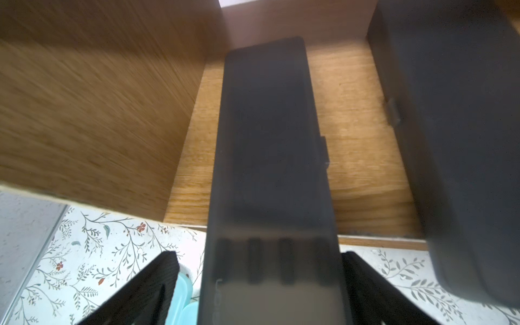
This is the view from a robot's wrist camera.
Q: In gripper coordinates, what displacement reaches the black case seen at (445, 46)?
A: right by 4.7 inches, up by 3.8 inches, forward by 2.9 inches
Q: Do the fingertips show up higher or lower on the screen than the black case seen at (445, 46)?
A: lower
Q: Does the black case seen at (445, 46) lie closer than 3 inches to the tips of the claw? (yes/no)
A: no
